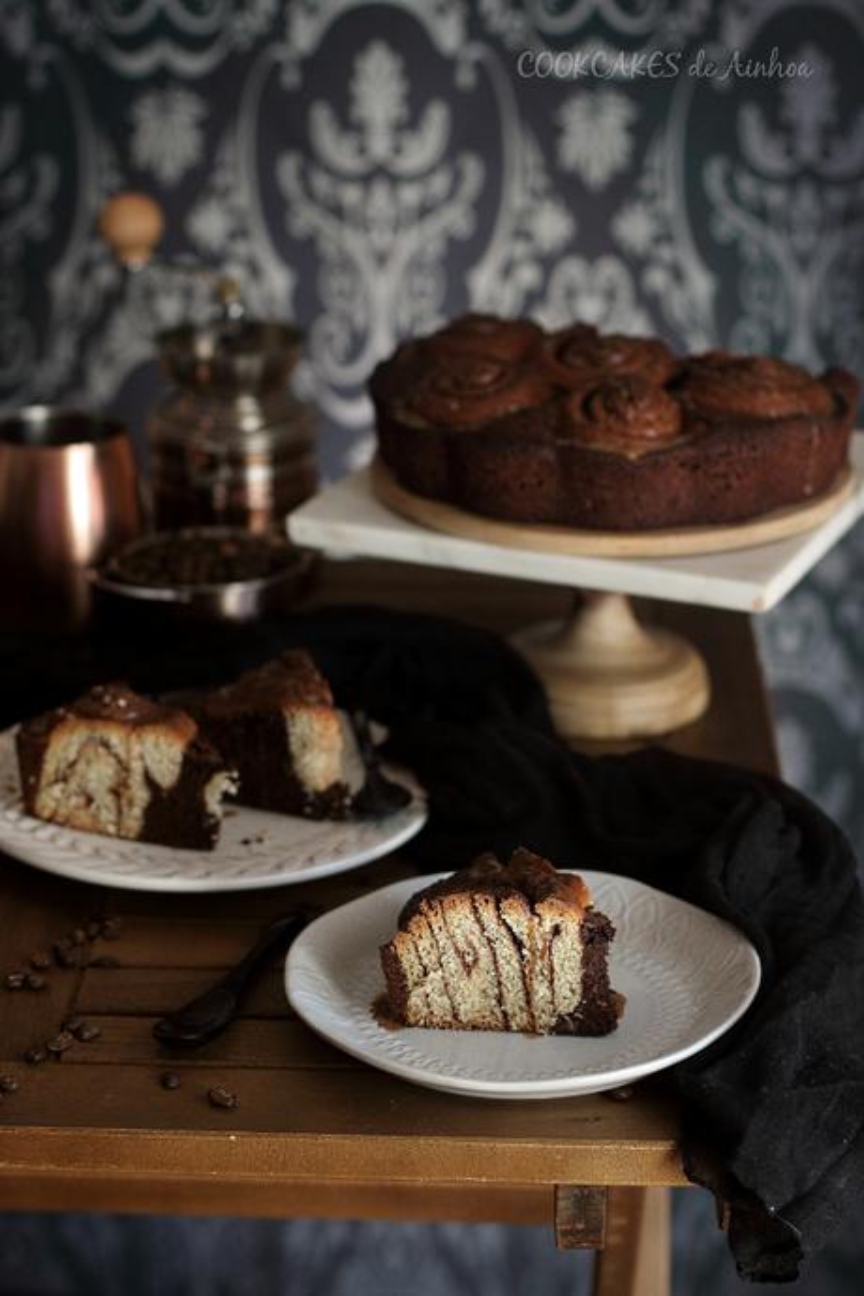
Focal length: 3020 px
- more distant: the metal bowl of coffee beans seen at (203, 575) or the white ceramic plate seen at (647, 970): metal bowl of coffee beans
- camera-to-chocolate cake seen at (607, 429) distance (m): 1.50
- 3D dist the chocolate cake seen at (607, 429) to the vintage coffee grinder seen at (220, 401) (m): 0.31
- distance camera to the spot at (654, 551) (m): 1.50
